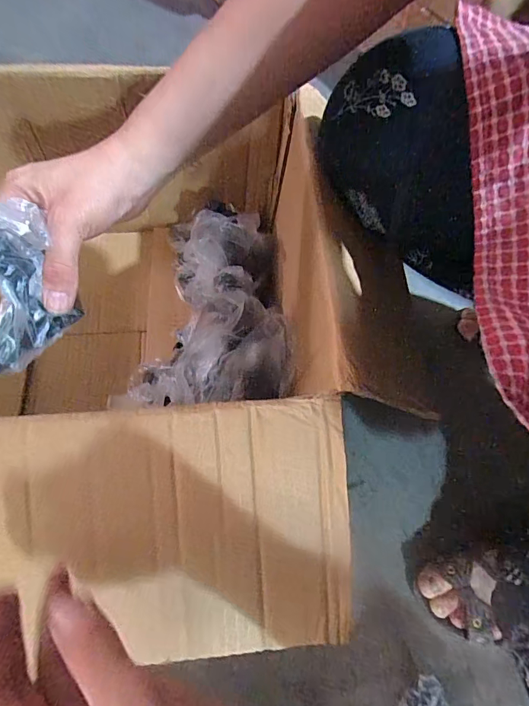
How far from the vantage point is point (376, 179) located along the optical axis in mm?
340

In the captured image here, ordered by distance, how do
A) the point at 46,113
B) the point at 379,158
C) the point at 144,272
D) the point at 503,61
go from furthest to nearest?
1. the point at 144,272
2. the point at 46,113
3. the point at 379,158
4. the point at 503,61

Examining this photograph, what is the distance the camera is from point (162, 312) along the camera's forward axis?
26.07 inches

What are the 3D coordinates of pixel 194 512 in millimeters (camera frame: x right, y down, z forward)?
(-48, 109, 275)

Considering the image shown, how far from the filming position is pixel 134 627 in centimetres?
26.4

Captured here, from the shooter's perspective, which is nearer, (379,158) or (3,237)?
(3,237)

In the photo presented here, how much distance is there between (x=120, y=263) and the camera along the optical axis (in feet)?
1.99

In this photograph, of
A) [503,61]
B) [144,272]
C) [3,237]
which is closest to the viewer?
[3,237]

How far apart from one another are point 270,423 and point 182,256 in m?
0.36

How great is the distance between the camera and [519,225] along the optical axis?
0.940 ft

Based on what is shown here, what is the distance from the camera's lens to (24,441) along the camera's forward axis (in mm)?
261

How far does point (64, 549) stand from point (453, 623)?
0.41 meters

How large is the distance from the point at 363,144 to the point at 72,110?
0.34m

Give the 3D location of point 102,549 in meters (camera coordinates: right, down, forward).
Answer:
(-0.108, 0.131, 0.263)

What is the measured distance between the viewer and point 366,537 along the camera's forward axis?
0.51 metres

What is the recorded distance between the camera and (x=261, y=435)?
11.09 inches

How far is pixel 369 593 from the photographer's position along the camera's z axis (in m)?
0.48

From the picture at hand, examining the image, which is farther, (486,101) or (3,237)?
(486,101)

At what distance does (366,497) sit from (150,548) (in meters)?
0.34

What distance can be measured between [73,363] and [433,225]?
49.3cm

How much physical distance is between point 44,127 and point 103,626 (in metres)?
0.53

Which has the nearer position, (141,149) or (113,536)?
(113,536)

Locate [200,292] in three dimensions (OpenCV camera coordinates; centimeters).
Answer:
(-8.4, -7.8, 52.1)
